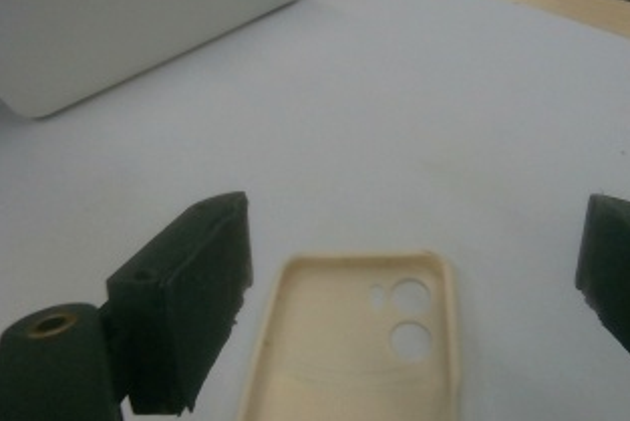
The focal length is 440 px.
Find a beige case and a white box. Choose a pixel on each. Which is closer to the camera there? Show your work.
Beige case: at (357, 365), depth ~ 17.8 cm
White box: at (71, 15), depth ~ 30.0 cm
Depths: 17.8 < 30.0
Closer: beige case
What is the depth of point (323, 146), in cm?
27.3
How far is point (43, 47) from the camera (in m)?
0.299
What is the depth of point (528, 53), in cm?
31.6
